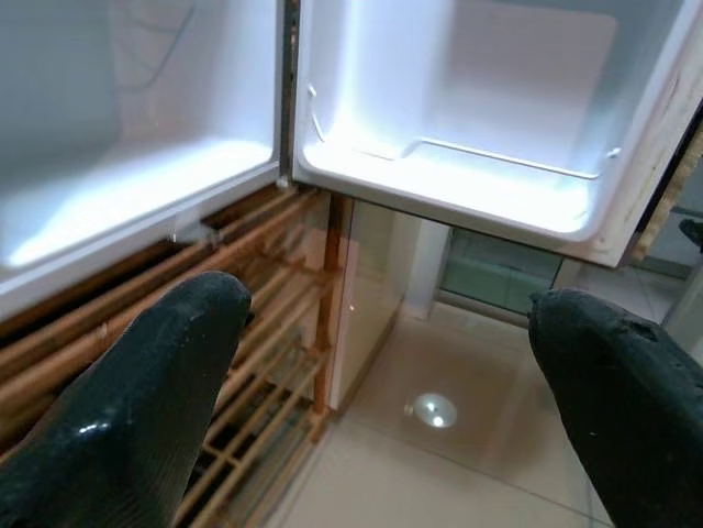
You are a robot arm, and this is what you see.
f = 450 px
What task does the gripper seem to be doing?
It seems to be opening or closing the door of a small fridge.
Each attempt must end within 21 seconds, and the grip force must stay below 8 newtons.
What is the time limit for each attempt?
21 seconds
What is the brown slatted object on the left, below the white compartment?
It is a rack made of wooden or bamboo-like slats.
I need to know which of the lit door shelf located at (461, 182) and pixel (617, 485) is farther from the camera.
the lit door shelf located at (461, 182)
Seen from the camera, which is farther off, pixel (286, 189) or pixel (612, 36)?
pixel (286, 189)
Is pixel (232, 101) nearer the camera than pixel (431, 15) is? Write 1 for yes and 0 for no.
0
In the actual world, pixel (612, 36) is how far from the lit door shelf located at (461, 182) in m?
0.199 m
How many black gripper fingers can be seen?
Two
